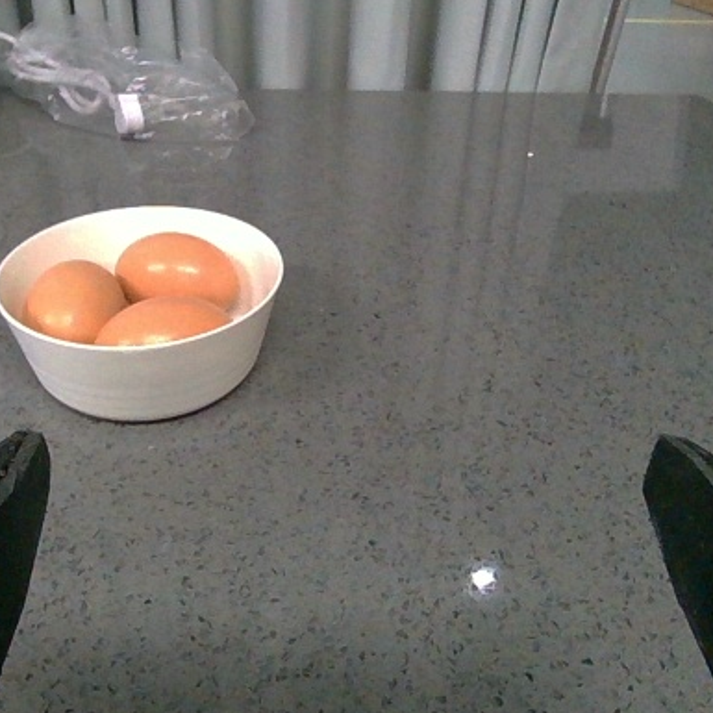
**Question:** Measure the width of the white bowl from the image.
**Answer:** 10.5 centimeters

**Question:** Which is further into the scene, the topmost egg or the white bowl?
**Answer:** The topmost egg

